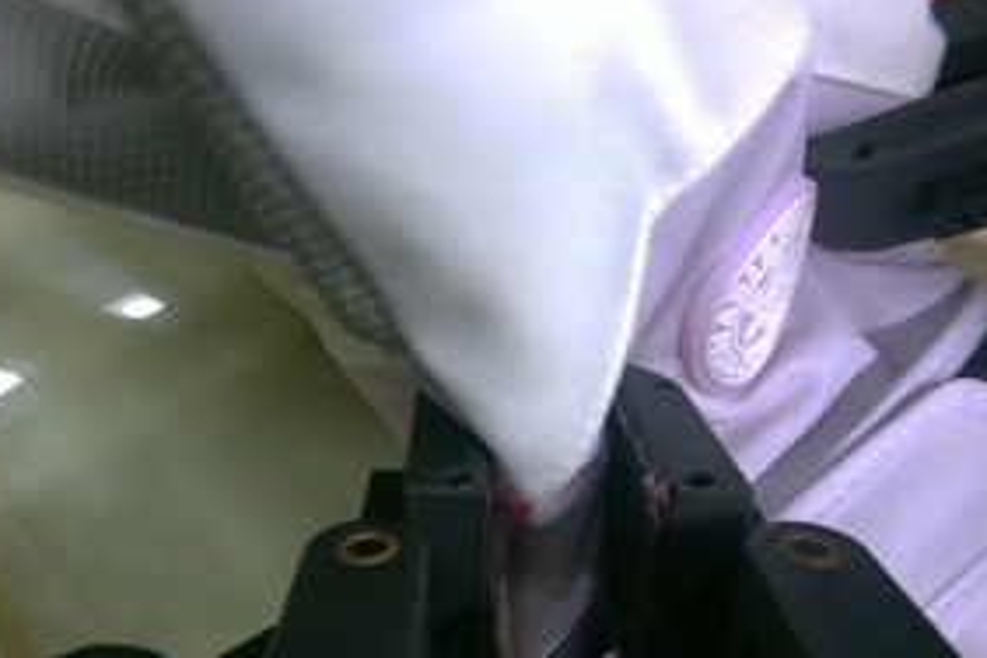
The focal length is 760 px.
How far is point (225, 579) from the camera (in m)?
0.15
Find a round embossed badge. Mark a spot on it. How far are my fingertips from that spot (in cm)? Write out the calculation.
Where the fingertips would meet: at (537, 457), depth ≈ 11.4 cm
Round embossed badge: at (736, 313), depth ≈ 10.3 cm
Forward = object depth − fingertip depth = 10.3 − 11.4 = -1.1 cm
Right of the fingertips ≈ 2.6 cm
Down from the fingertips ≈ -2.0 cm
Distance = √(forward² + right² + down²) = √((-1.1)² + 2.6² + (-2.0)²) = 3.5 cm
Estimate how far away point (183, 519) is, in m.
0.15
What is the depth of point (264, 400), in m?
0.16
